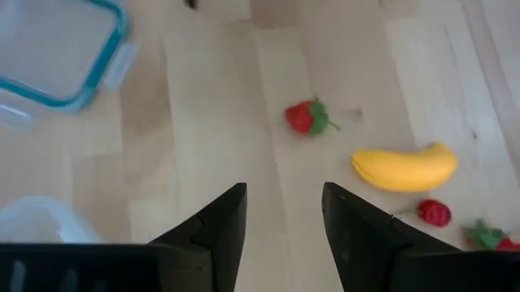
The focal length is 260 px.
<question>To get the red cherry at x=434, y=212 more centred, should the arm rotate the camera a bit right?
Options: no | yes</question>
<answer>yes</answer>
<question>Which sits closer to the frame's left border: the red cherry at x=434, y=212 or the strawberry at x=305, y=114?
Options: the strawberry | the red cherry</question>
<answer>the strawberry</answer>
